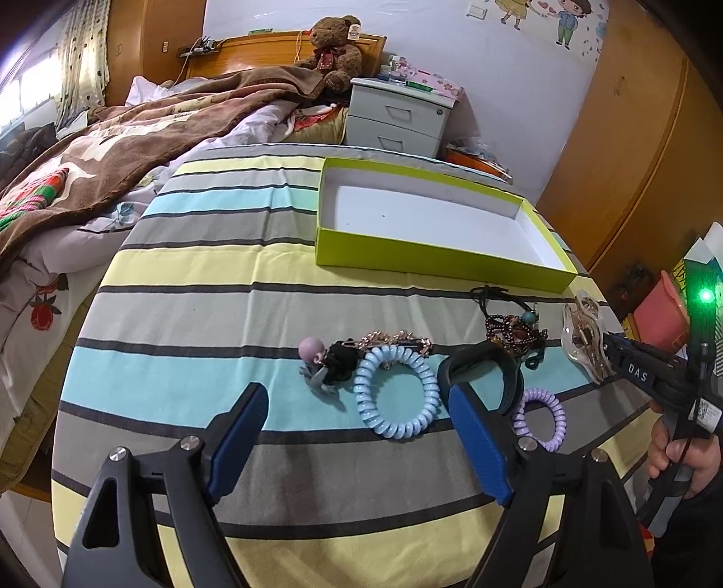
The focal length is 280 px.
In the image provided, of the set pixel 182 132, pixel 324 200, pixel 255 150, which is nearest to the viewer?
pixel 324 200

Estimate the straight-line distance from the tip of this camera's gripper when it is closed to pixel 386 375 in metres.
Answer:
0.04

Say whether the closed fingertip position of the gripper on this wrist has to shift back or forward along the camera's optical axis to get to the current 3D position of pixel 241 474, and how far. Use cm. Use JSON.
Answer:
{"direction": "back", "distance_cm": 1.8}

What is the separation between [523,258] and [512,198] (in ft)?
0.34

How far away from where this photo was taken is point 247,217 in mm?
236

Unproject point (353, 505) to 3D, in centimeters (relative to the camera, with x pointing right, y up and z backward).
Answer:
(-0.2, -9.6, -11.3)

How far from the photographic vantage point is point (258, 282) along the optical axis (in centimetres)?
19.0

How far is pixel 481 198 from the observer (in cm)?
32.0

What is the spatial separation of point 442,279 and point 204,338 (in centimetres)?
18.8

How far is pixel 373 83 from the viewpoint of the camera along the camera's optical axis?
782 millimetres

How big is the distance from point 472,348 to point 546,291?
16.2 cm

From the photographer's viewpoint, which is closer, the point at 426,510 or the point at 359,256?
the point at 426,510

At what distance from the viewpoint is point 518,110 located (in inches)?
37.23

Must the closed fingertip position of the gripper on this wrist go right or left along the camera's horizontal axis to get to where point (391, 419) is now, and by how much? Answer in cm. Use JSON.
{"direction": "right", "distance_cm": 1.9}

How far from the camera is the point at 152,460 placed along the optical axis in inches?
2.39

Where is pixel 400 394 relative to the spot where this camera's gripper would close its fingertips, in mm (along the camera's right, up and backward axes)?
(25, -14, -27)

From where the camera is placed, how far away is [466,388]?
10.7 cm

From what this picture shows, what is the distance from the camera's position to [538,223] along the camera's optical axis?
11.46 inches

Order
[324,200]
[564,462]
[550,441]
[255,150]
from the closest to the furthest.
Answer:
[564,462]
[550,441]
[324,200]
[255,150]

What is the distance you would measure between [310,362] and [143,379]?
0.11m

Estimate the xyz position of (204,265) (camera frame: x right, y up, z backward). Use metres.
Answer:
(-0.120, 0.036, -0.192)

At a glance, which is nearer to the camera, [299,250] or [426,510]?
[426,510]

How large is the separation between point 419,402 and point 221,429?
0.11 metres

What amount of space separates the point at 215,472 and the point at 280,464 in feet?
0.21

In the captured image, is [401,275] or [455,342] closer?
[455,342]

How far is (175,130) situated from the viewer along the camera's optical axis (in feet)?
1.87

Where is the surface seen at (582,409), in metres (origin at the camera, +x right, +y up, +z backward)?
(0.190, -0.082, -0.166)
